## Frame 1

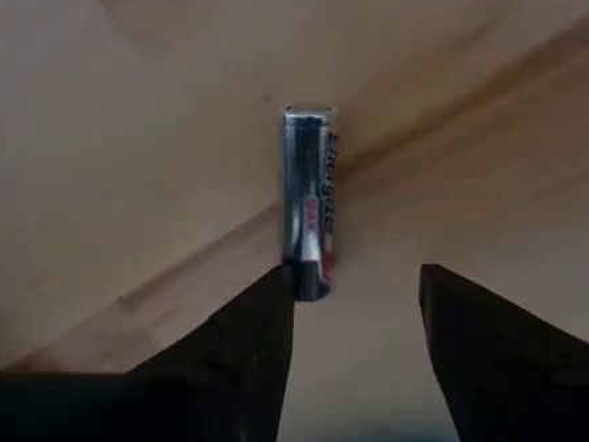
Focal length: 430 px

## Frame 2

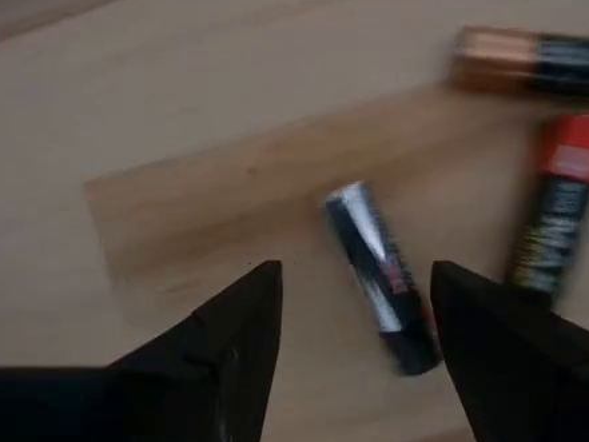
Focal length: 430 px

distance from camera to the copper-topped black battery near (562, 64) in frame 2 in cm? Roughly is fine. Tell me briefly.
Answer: Roughly 10 centimetres from the viewpoint.
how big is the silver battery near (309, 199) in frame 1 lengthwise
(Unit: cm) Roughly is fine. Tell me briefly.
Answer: Best guess, 5 centimetres.
